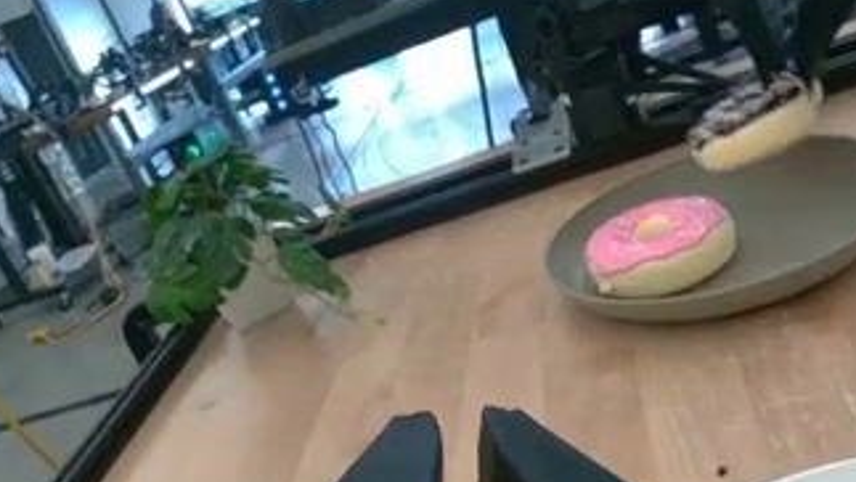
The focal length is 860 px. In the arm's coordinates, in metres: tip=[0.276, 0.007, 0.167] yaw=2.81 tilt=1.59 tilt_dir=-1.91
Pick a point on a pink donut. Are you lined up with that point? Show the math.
Pink donut: at (661, 247)
Going straight down, the gripper lands: below the image
Offset right in the image ~ 0.107 m
Offset up in the image ~ 0.347 m
Image right, in the arm's axes = (cos(yaw), sin(yaw)) = (cos(2.81), sin(2.81)) = (-0.946, 0.326)
Image up, in the arm's axes = (-sin(yaw), cos(yaw)) = (-0.326, -0.946)
Move = offset right * image right + offset up * image up = 0.107 * (-0.946, 0.326) + 0.347 * (-0.326, -0.946) = (-0.214, -0.293) m
Target = tip + move = (0.276, 0.007) + (-0.214, -0.293) = (0.062, -0.286) m
Distance to move = sqrt((-0.214)**2 + (-0.293)**2) = 0.363 m
Lined up (within 0.02 m)? 0.363 >= 0.02, so no
